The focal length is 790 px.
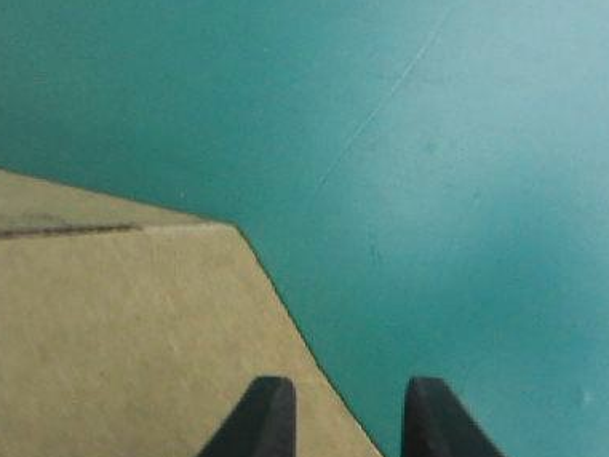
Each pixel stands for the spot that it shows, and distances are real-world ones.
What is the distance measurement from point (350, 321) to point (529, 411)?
0.199 ft

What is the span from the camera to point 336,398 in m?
0.250

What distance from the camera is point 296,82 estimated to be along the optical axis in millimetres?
255

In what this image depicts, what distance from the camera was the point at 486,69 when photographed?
0.777 ft

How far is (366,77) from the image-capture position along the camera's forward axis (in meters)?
0.248

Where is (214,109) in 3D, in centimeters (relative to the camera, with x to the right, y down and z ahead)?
(-3.0, -3.9, 26.3)

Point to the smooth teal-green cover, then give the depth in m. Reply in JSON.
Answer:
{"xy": [549, 120], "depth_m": 0.232}

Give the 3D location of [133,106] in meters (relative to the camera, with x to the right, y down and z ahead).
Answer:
(-0.058, -0.041, 0.271)

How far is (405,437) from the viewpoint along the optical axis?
11.2 cm

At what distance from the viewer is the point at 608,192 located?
0.228m

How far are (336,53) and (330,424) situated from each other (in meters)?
0.115

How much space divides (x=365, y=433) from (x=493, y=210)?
8.1 cm

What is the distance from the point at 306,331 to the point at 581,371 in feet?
0.280

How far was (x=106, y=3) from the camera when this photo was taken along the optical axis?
0.272 metres

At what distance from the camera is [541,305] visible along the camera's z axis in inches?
9.23
